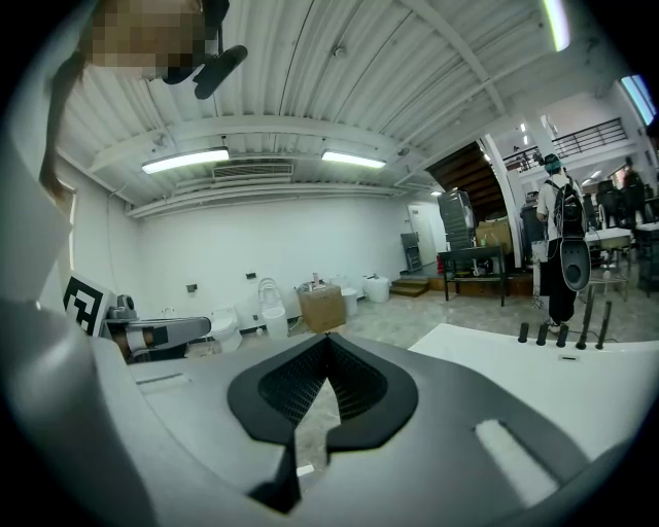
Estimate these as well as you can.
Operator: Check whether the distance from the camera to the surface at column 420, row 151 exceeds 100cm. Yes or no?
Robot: Yes
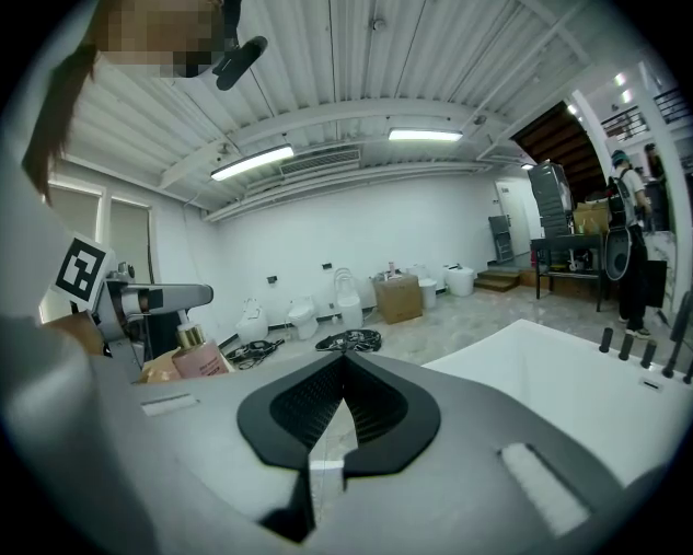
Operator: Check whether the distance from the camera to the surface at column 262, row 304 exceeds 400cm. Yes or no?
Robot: No
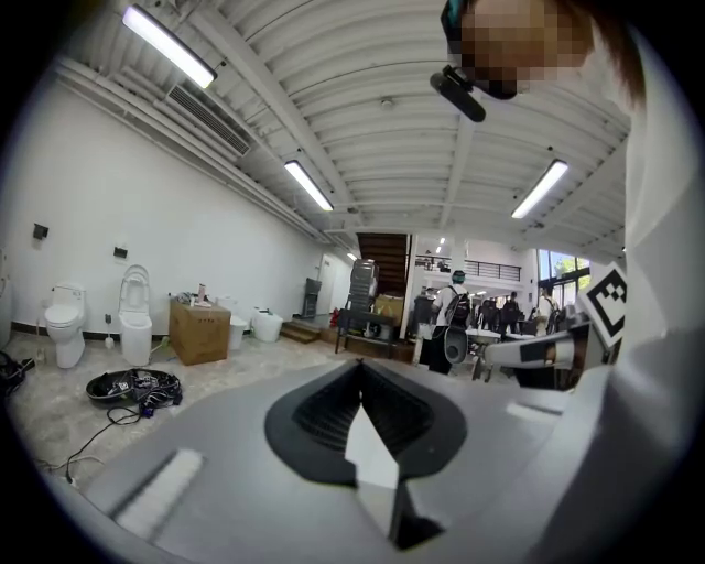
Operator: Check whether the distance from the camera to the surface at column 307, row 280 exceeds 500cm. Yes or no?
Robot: No
